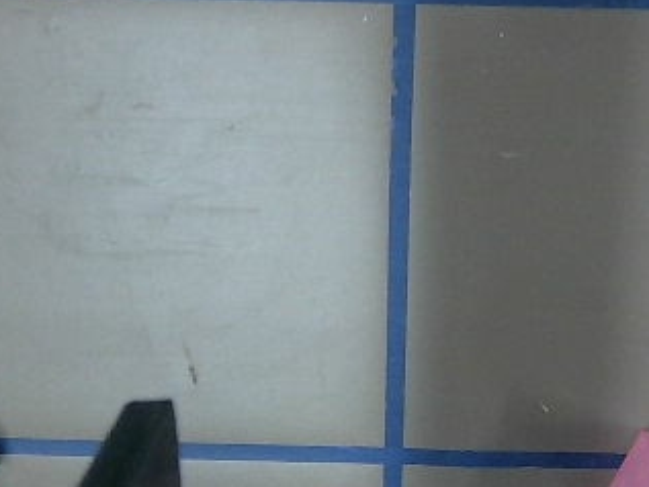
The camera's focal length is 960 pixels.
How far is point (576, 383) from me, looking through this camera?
47 centimetres
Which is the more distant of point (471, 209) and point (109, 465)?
point (471, 209)
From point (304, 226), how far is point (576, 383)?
16 centimetres
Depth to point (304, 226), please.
45 centimetres
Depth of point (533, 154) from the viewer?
43 centimetres
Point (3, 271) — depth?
47 centimetres
